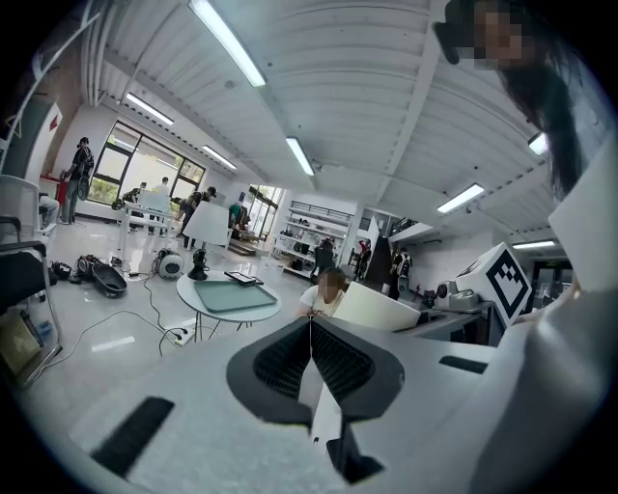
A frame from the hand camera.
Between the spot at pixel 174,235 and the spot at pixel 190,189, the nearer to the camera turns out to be the spot at pixel 174,235.
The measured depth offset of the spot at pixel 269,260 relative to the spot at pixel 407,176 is 4.2 feet.
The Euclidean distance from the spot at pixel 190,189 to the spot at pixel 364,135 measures 17.7 feet.
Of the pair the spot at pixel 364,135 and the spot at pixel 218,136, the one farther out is the spot at pixel 218,136.
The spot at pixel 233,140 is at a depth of 9.5 feet.
